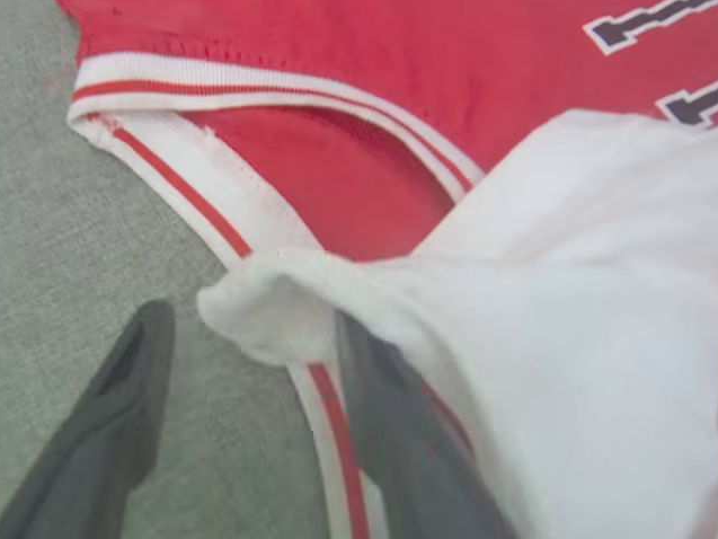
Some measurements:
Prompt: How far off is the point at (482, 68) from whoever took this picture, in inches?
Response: 6.8 in

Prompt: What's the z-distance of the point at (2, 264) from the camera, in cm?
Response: 13.2 cm

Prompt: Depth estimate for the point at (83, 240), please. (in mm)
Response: 136 mm

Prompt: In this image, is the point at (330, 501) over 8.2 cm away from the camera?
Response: Yes

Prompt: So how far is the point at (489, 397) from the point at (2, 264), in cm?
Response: 12.1 cm

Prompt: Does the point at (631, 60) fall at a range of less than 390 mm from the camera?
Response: Yes

